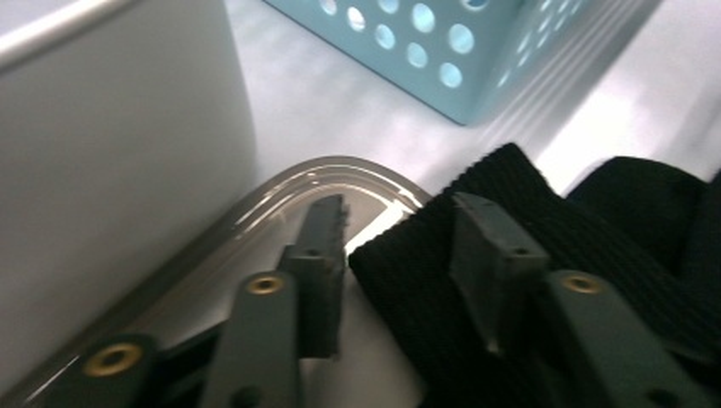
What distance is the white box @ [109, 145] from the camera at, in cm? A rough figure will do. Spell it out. seven centimetres
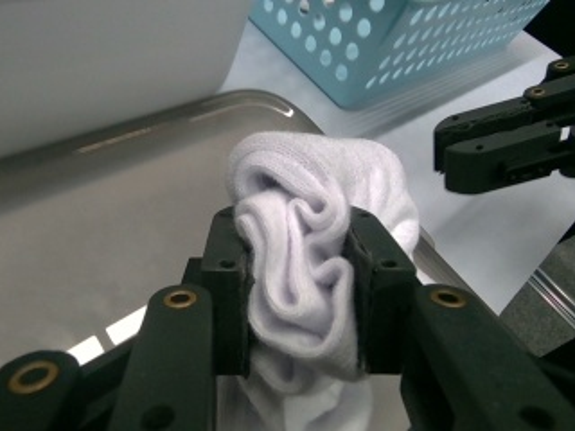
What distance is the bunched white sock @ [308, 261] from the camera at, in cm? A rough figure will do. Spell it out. nine centimetres
